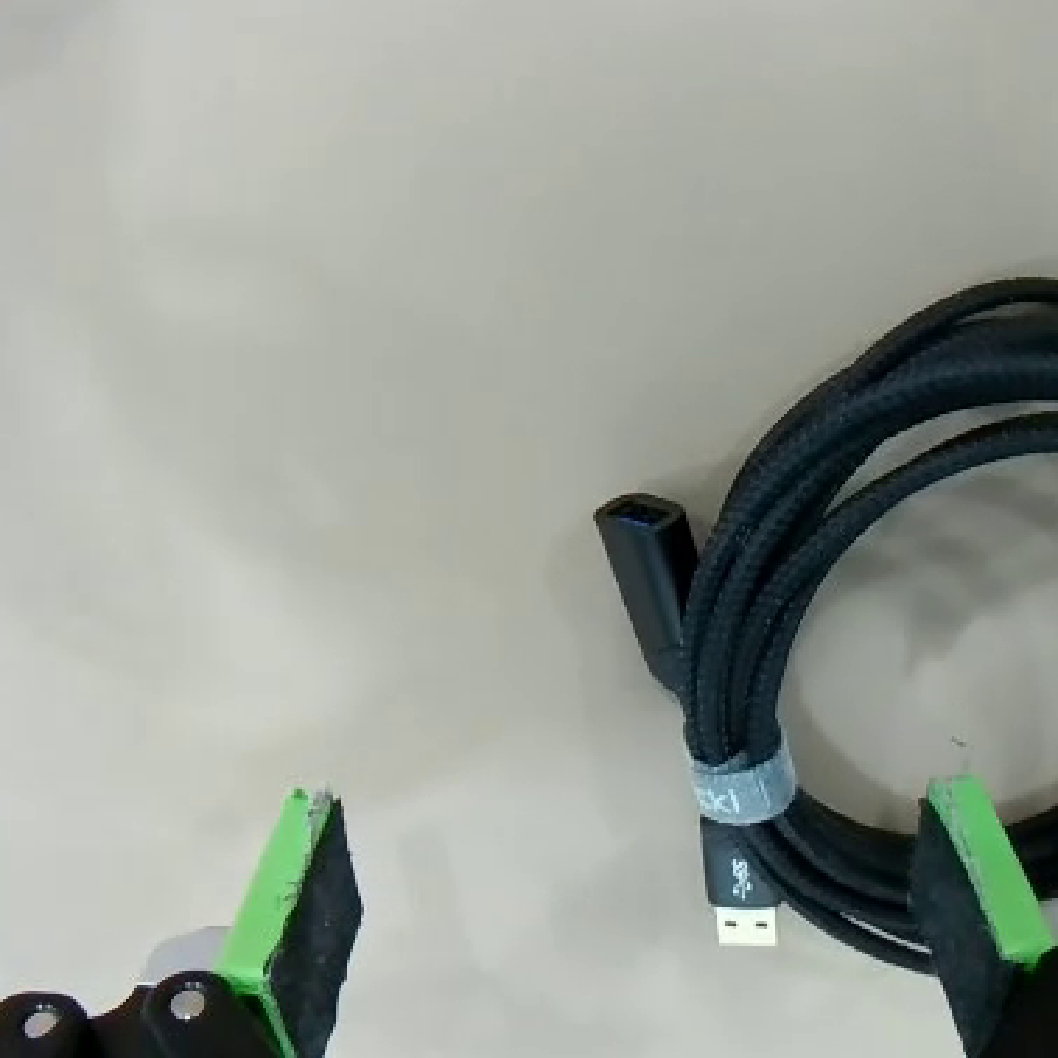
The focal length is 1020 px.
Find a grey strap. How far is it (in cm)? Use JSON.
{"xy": [731, 790], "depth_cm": 16.1}
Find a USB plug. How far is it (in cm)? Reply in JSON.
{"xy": [743, 913], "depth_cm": 18.8}
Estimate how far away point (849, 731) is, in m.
0.185
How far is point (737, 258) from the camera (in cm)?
16.0
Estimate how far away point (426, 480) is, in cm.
17.0
